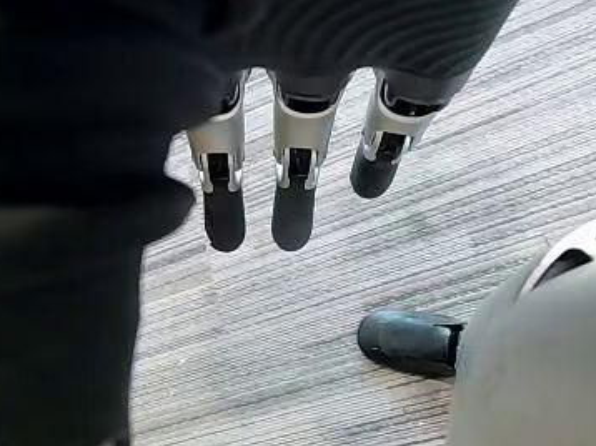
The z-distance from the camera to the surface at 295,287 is 0.594m.
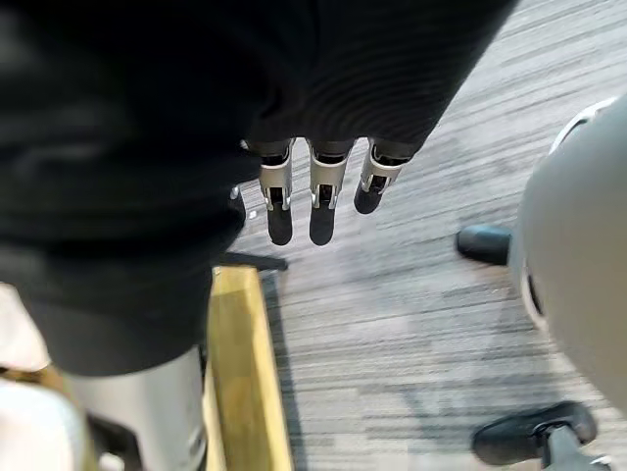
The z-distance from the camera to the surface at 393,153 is 0.103m.
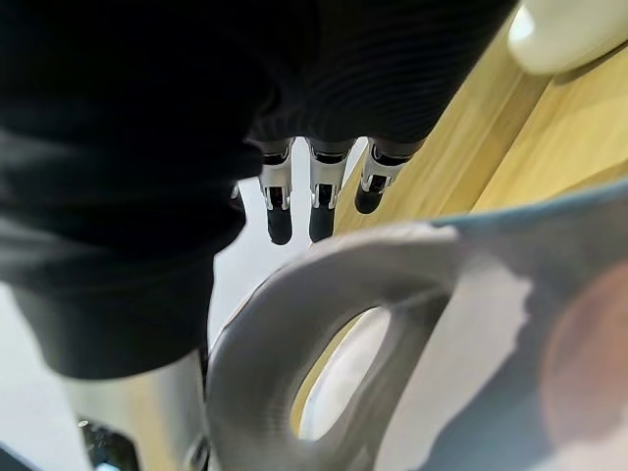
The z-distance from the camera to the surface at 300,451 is 0.117m.
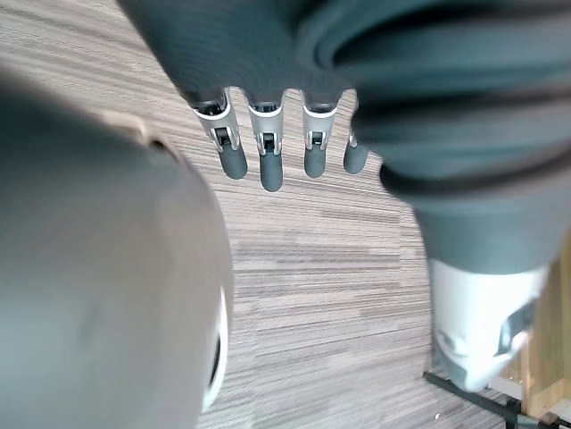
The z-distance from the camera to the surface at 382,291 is 0.786m.
